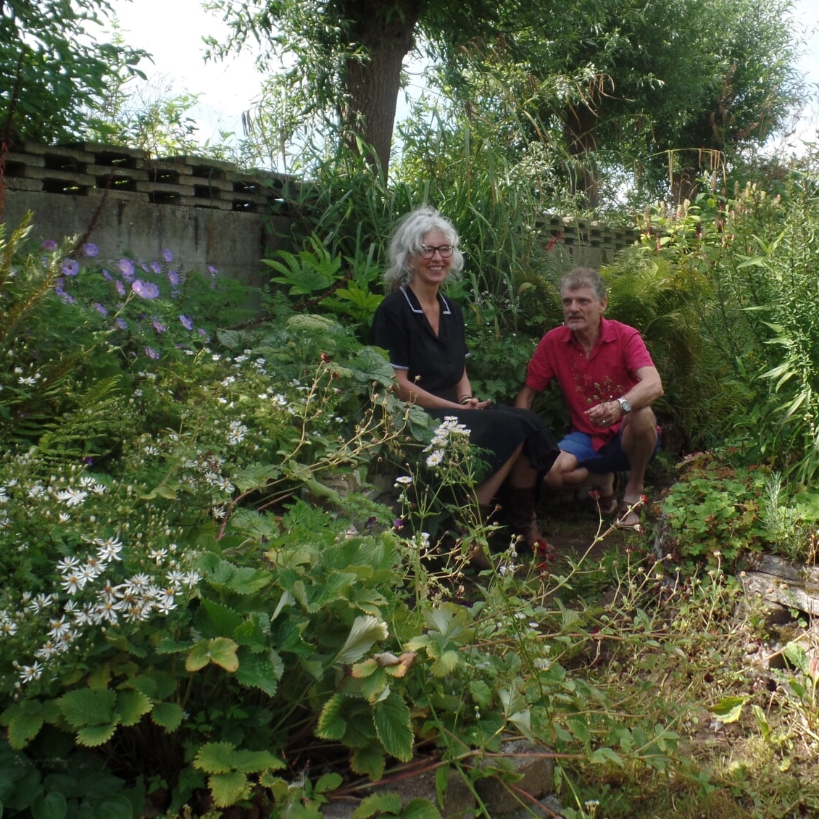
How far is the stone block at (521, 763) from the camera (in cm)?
215.4
